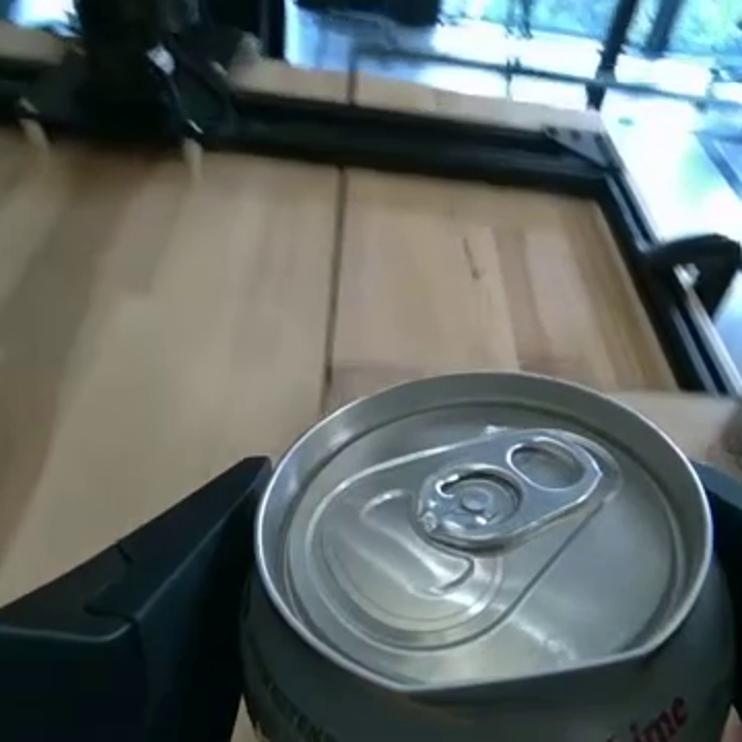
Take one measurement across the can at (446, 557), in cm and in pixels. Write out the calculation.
Physical size ~ 5.3 cm
Endpoints: (256, 557), (712, 557)
Size in pixels = 712 - 256 = 456 px
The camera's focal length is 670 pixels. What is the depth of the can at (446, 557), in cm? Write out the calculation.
Distance = focal length * physical size / size in pixels = 670 * 5.3 / 456 = 7.8 cm
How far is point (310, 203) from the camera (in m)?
0.469
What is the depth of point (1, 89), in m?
0.466
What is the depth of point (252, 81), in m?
0.576
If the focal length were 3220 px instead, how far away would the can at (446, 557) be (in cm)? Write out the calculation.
Distance = focal length * physical size / size in pixels = 3220 * 5.3 / 456 = 37.4 cm
